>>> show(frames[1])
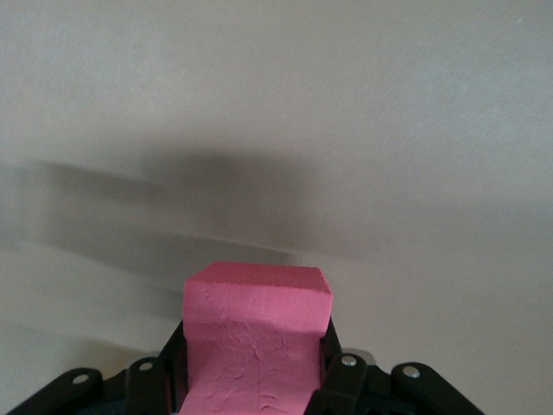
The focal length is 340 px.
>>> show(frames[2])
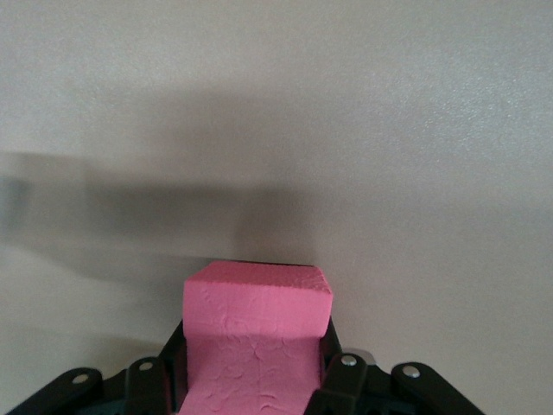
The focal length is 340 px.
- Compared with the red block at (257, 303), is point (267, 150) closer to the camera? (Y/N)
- N
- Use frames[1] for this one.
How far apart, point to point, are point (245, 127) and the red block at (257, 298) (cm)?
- Roughly 11.2 centimetres
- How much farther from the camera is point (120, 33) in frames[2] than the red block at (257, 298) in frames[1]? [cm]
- 5.1 centimetres
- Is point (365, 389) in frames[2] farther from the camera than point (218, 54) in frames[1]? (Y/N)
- N
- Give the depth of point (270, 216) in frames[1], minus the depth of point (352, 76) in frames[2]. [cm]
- 4.0 centimetres
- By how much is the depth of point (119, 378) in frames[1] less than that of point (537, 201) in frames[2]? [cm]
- 5.8 centimetres
